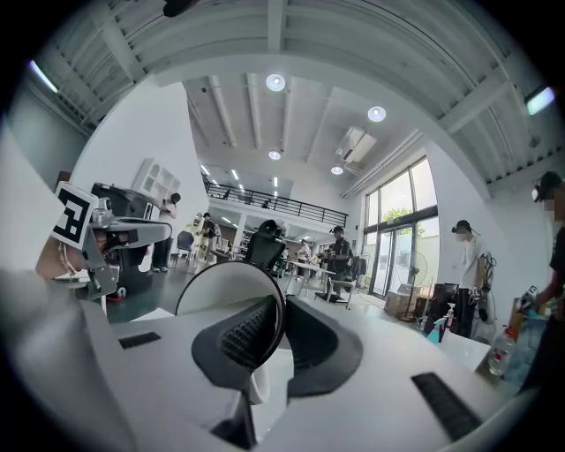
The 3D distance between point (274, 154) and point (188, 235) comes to 4.5 meters.
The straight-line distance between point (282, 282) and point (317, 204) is 4.5 meters.
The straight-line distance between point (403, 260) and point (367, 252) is 1.9 meters.
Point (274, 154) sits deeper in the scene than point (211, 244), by 0.9 meters.
